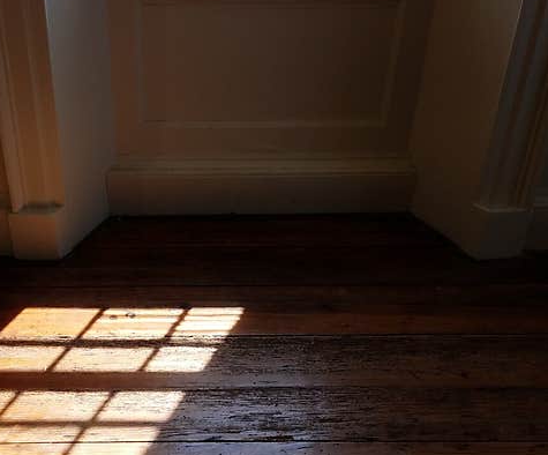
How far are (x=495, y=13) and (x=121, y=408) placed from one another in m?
1.51

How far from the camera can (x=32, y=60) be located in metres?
1.91

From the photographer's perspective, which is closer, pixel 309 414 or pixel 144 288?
pixel 309 414

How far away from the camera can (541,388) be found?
1.86m

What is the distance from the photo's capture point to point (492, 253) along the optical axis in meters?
2.38

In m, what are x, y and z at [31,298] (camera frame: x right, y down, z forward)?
(-0.73, 0.21, 2.04)

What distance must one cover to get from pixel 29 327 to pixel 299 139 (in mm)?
1128

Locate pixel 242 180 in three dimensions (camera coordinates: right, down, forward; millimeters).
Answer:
(-114, -165, 2490)

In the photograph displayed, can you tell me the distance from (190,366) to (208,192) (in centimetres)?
84

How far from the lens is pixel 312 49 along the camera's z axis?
2.34 metres

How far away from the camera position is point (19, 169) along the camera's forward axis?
2.06m

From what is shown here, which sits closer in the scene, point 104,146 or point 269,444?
point 269,444

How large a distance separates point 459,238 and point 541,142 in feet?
1.31

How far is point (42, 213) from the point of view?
2124mm

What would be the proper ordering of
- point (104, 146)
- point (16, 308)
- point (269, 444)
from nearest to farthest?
1. point (269, 444)
2. point (16, 308)
3. point (104, 146)

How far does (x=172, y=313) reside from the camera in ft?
6.63

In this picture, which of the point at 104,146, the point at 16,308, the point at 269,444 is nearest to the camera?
the point at 269,444

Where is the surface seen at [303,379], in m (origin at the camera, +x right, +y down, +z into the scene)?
(0.07, 0.39, 1.82)

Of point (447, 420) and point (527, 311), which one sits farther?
point (527, 311)

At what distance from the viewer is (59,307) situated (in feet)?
6.60

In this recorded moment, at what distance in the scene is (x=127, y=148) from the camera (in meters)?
2.42

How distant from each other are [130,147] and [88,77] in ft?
1.08

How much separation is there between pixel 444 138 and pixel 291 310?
807 mm
